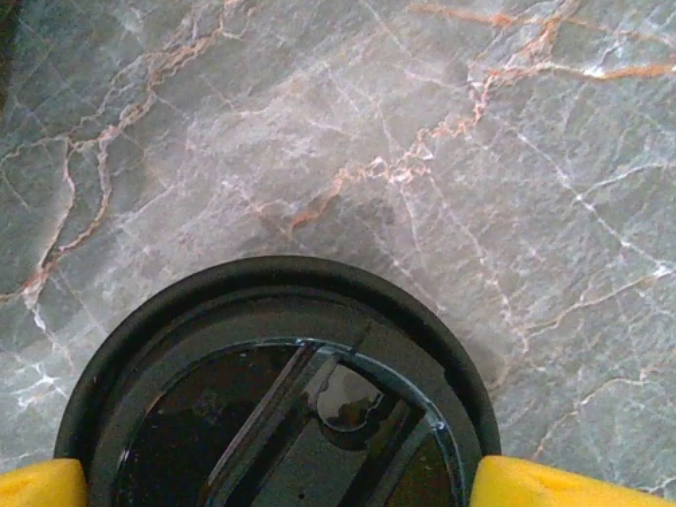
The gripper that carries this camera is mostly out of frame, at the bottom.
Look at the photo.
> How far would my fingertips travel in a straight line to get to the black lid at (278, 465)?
About 0.4 cm.
